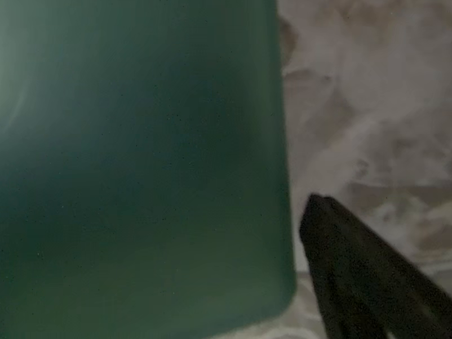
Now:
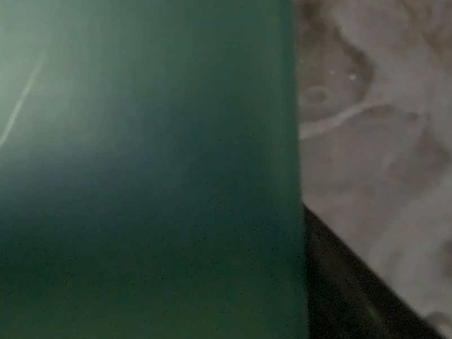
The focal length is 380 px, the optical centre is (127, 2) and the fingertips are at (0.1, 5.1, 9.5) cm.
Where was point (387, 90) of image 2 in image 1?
[306, 57]
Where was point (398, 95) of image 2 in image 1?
[315, 61]
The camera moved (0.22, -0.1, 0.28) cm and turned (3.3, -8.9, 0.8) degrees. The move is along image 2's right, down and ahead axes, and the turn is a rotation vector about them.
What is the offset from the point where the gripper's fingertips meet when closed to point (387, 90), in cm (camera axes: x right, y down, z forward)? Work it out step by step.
Same point in image 1: (306, 57)
Lens distortion: small
Corrected for the turn = (306, 57) rotated by (-3.3, 8.9, -0.8) degrees = (388, 83)
Disparity in y = 83 − 90 = -7 px, too small to triangulate
Depth by eye ≈ 9.8 cm
Right of the camera ≈ 6.7 cm
Down from the camera ≈ 2.1 cm
From the fingertips = (right, down, depth) − fingertips = (6.7, 2.1, 9.8) − (0.1, 5.1, 9.5) = (6.6, -3.0, 0.3) cm
Between the fingers? no
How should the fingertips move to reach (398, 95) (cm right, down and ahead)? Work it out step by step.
Same point in image 1: (315, 61)
Lens distortion: small
Corrected for the turn = (315, 61) rotated by (-3.3, 8.9, -0.8) degrees = (399, 87)
Disparity in y = 87 − 95 = -8 px, too small to triangulate
Depth by eye ≈ 9.8 cm
Right of the camera ≈ 7.0 cm
Down from the camera ≈ 2.2 cm
From the fingertips = (right, down, depth) − fingertips = (7.0, 2.2, 9.8) − (0.1, 5.1, 9.5) = (6.9, -2.9, 0.3) cm
Between the fingers? no
